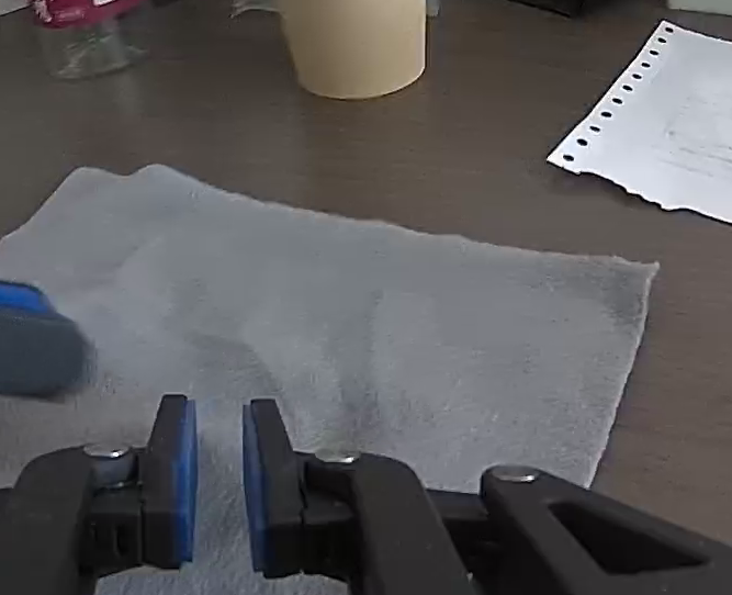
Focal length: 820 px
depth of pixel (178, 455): 106 millimeters.
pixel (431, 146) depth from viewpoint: 279 millimeters.
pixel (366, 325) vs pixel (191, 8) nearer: Pixel (366, 325).
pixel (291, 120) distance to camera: 303 millimeters.
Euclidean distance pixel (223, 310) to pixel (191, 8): 251 millimeters.
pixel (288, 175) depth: 273 millimeters.
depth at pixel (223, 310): 223 millimeters.
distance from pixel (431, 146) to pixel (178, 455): 194 millimeters.
